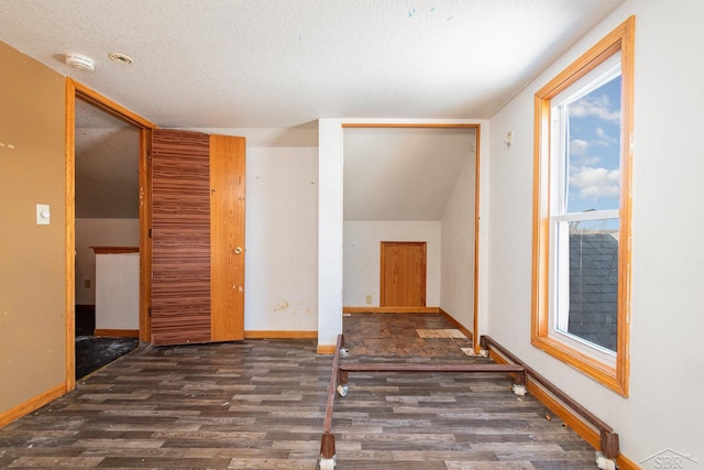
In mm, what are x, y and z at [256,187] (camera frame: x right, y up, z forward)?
(-1051, 523, 3346)

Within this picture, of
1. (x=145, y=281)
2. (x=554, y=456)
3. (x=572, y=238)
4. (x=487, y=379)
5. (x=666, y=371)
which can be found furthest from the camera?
(x=145, y=281)

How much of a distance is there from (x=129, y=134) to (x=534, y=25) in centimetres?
364

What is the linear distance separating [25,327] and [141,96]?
1.77 meters

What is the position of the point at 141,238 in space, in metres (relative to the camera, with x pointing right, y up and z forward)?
(-2.07, -0.03, 2.97)

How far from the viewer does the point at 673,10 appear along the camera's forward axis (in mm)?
1208

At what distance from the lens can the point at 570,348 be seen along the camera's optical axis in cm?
182

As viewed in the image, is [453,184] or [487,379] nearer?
[487,379]

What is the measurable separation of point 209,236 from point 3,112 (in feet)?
5.20

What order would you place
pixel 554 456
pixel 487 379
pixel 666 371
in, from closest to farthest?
pixel 666 371
pixel 554 456
pixel 487 379

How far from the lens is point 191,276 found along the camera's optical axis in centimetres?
299

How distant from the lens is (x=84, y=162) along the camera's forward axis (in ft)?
11.2

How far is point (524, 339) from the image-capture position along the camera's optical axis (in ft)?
7.26

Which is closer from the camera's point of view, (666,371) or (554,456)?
(666,371)

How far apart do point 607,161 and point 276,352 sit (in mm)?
2859

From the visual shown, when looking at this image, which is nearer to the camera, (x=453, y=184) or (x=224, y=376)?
(x=224, y=376)

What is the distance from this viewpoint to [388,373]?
243 centimetres

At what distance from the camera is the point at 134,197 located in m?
3.87

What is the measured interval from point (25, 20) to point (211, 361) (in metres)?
2.50

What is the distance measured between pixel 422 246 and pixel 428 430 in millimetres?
2845

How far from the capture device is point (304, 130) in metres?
3.08

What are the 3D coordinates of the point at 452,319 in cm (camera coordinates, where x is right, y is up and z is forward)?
(125, -105, 375)

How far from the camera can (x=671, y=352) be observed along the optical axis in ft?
3.95
